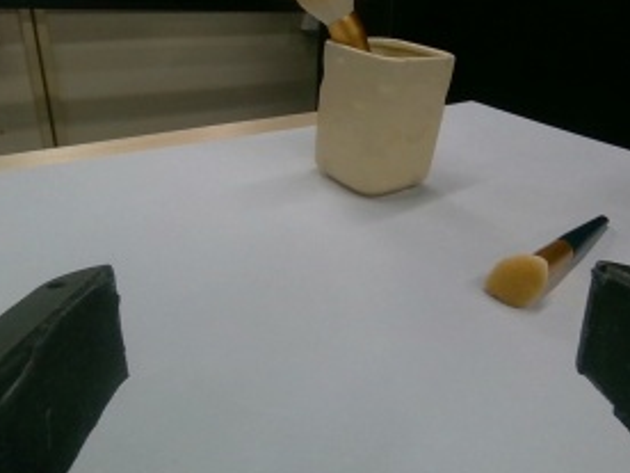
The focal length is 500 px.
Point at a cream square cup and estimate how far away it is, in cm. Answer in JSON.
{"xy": [386, 83], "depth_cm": 35.1}
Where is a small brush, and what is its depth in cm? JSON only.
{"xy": [523, 275], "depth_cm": 28.4}
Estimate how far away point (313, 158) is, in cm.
46.5
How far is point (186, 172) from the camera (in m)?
0.413
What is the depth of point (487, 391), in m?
0.229
